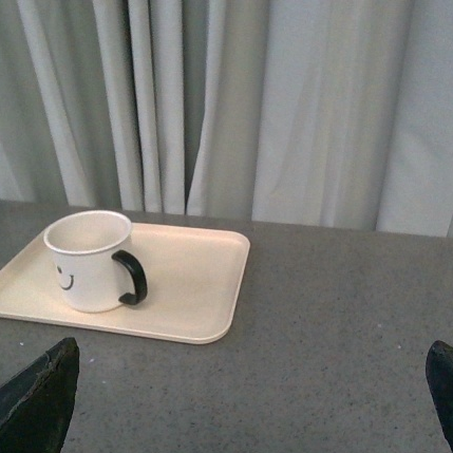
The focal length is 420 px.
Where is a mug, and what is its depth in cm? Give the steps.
Position in the image: (88, 242)
Opposite edges: (82, 212), (108, 309)
Size in pixels = sqrt((108 - 82)^2 + (309 - 212)^2) = 100 px
Real size: about 12.2 cm
Depth = focal length * real size / size in pixels = 420 * 12.2 / 100 = 51.2 cm
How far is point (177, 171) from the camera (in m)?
0.652
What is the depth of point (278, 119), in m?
0.565
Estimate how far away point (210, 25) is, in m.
0.517
